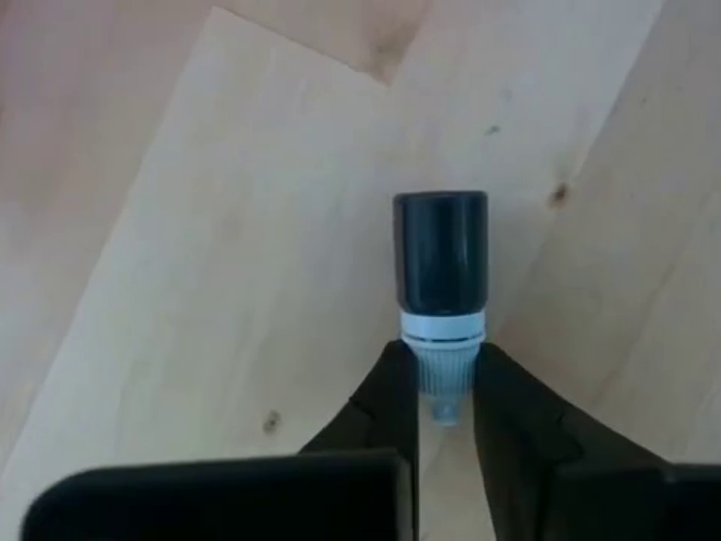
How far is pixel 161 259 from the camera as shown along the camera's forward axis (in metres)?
0.113

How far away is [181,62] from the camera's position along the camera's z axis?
0.364 ft

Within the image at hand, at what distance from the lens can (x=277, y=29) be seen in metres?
0.107

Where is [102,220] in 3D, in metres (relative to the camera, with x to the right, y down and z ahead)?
(-0.058, -0.011, 0.115)

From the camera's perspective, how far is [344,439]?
64 mm

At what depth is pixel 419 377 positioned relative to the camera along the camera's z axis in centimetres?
8.5

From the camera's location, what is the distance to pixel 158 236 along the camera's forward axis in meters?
0.113

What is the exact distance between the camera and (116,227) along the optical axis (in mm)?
114

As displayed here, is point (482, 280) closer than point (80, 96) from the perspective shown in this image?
Yes

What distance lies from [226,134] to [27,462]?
90mm

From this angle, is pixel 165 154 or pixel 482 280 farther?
pixel 165 154

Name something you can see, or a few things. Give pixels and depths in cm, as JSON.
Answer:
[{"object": "cap", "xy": [440, 358], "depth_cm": 8.8}, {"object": "tiny bottle", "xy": [440, 286], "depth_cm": 8.6}]

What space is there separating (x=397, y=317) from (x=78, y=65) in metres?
0.092

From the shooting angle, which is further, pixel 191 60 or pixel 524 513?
pixel 191 60

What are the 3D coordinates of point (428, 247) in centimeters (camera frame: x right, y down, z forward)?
(1.2, -0.4, 8.5)

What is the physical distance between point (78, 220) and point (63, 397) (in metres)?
0.041

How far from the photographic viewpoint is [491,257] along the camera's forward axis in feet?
0.328
